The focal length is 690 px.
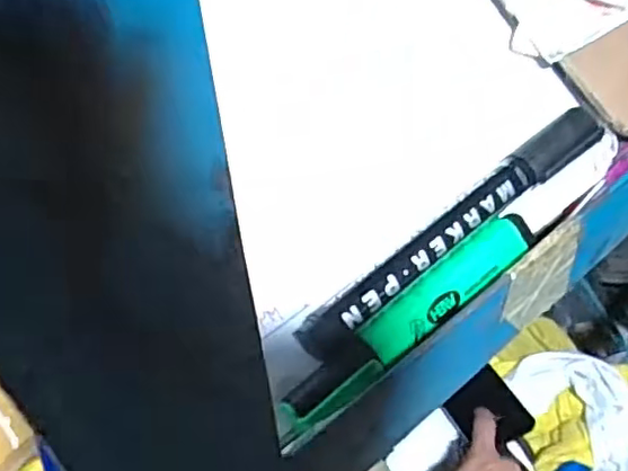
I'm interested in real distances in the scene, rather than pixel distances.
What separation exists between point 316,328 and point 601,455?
648 millimetres

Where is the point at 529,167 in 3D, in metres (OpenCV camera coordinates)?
(0.080, -0.025, 0.259)

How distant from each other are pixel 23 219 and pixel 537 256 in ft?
0.636

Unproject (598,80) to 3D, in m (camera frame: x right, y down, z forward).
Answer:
(0.116, -0.064, 0.287)

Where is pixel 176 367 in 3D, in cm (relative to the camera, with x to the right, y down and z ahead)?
(-2.4, 2.4, 12.1)

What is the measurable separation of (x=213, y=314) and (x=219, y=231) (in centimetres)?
1.8

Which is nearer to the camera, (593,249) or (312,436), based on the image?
(312,436)

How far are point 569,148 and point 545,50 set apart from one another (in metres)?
0.045

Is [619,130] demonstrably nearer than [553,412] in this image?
Yes

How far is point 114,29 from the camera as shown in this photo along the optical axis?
0.252 ft

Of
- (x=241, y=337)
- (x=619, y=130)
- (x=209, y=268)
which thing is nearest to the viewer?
(x=209, y=268)

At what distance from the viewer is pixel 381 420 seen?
22.4 centimetres

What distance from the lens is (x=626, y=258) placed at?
5.416 feet

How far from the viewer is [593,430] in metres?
0.768

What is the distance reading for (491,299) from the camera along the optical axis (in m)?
0.234

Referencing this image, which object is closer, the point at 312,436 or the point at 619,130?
the point at 312,436

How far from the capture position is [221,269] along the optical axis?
114 millimetres

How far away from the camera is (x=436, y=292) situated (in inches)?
9.41

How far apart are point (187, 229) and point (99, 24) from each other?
0.118ft

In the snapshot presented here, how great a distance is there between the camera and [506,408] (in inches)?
29.60

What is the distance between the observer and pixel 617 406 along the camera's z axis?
30.12 inches

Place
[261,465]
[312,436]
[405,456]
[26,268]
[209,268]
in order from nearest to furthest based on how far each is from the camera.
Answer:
[26,268] → [209,268] → [261,465] → [312,436] → [405,456]

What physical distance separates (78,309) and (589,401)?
785 mm
